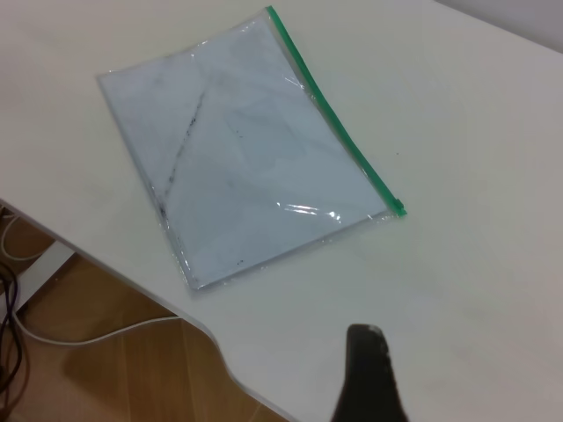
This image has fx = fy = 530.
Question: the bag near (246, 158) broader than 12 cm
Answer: yes

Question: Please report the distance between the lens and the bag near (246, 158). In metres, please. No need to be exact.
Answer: That's 0.59 m.

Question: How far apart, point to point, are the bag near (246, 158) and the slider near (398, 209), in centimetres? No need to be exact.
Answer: About 17 cm apart.

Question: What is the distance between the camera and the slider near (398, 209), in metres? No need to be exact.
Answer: I'd say 0.56 m.

